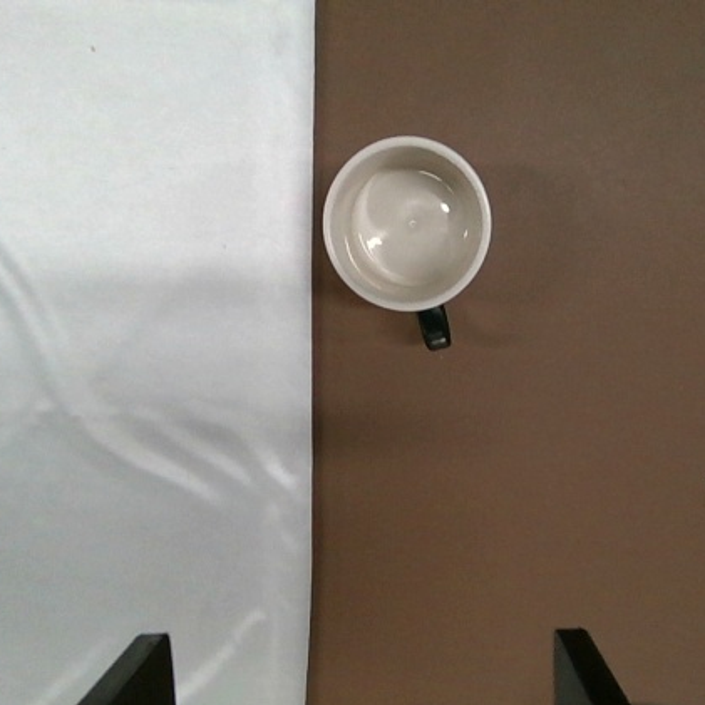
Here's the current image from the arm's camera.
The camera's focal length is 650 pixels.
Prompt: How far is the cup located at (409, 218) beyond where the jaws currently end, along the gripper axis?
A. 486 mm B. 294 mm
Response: B

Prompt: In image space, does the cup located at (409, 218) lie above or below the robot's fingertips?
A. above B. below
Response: A

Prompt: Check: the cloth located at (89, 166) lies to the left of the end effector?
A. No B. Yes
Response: B

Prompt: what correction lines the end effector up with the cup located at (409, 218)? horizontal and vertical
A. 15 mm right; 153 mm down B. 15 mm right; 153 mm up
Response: B

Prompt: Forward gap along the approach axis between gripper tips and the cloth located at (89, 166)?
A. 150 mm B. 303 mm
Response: B

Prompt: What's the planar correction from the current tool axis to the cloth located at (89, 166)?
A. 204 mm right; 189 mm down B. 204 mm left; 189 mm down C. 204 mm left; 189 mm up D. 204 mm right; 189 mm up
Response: C

